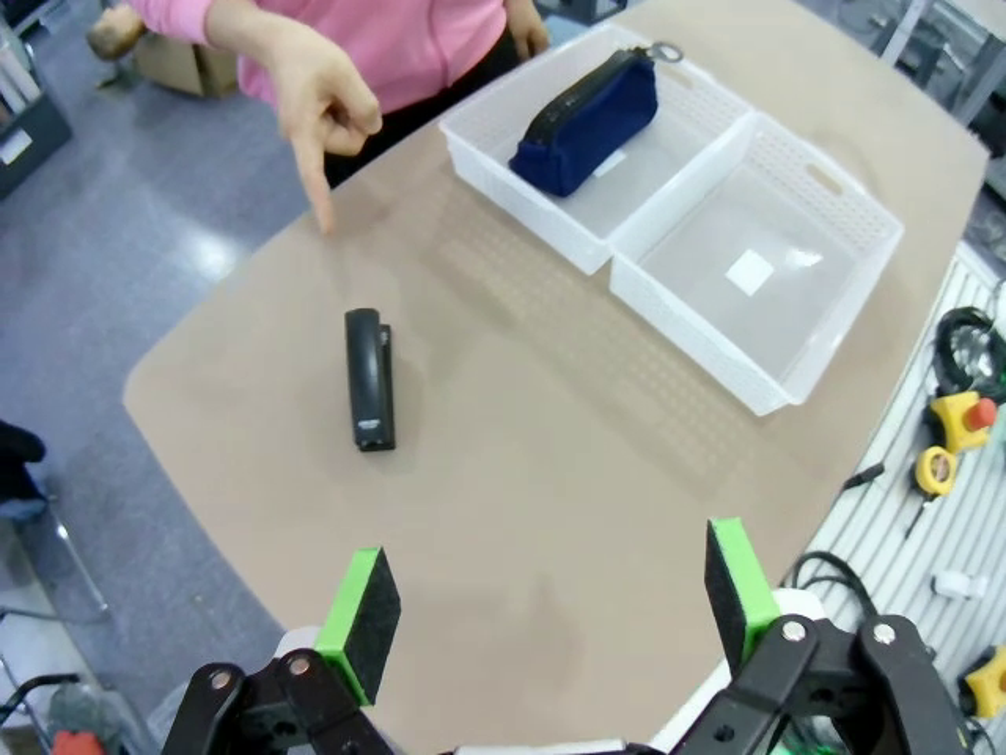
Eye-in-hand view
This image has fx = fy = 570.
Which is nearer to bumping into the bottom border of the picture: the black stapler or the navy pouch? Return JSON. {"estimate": "the black stapler"}
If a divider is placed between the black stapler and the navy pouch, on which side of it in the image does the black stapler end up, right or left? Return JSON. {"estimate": "left"}
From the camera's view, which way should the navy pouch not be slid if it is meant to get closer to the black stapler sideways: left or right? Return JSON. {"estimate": "right"}
